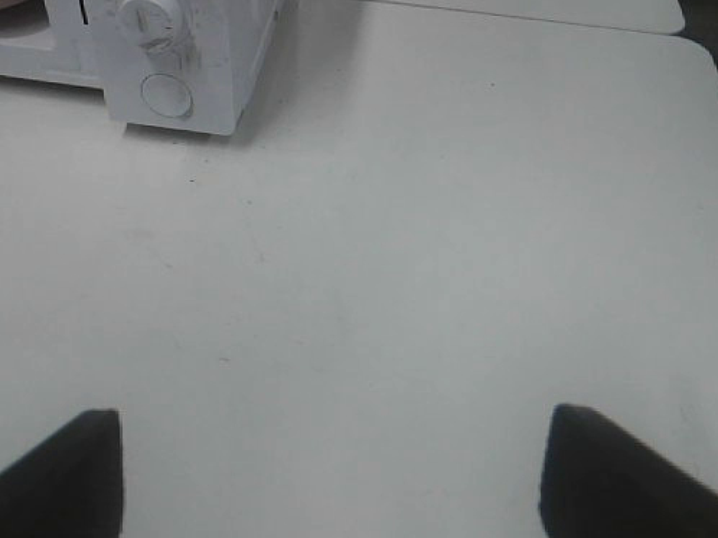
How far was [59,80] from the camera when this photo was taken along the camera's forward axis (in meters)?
0.508

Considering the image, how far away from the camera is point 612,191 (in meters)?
0.550

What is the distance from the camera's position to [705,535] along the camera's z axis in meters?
0.081

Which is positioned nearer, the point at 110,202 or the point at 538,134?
the point at 110,202

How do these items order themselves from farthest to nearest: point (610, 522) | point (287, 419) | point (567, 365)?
point (567, 365), point (287, 419), point (610, 522)

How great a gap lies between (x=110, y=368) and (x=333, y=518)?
0.505 feet

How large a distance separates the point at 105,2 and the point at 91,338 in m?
0.212

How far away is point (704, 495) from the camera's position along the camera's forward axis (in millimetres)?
91

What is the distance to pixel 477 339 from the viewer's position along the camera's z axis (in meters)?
0.446

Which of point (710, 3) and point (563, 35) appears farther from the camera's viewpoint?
point (710, 3)

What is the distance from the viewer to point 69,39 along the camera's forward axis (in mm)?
479

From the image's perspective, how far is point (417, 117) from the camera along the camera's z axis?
1.933ft

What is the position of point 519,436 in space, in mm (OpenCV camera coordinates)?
(89, 93, 405)

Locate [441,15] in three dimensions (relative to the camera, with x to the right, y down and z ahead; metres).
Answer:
(0.079, -0.243, 0.697)

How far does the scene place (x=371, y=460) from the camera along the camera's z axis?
0.386 meters

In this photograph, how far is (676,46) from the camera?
0.693 metres

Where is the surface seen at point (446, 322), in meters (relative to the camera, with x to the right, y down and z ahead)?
(0.054, 0.033, 0.452)

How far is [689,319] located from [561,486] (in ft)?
1.315

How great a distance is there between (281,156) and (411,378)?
0.695ft

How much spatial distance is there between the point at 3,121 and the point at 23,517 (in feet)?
1.750

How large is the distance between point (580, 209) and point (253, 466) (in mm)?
304

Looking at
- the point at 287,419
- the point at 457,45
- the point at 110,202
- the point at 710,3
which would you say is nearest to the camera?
the point at 287,419

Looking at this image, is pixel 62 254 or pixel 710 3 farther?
pixel 710 3
